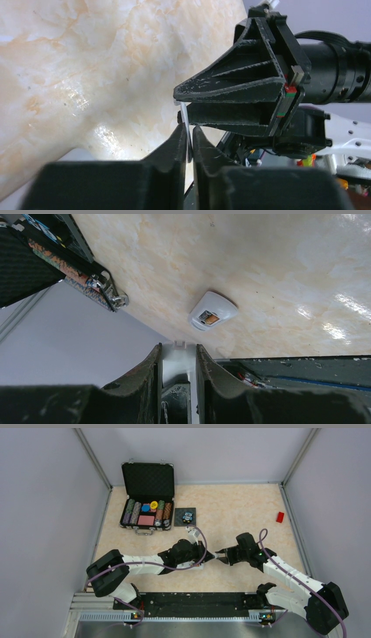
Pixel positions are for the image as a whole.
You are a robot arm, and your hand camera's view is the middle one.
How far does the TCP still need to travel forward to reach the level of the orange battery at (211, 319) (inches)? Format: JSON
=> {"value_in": 3.4}
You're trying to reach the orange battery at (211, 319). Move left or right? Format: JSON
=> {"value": "right"}
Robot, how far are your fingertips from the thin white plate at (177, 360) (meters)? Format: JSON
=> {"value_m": 0.012}
